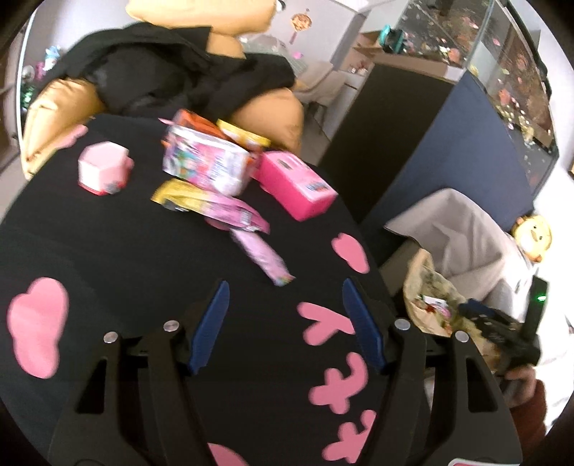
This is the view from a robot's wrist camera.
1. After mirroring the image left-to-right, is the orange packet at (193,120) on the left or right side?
Right.
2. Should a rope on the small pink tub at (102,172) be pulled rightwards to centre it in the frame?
Yes.
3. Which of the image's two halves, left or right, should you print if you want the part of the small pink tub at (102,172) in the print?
Left.
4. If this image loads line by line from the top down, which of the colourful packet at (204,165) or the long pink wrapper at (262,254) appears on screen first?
The colourful packet.
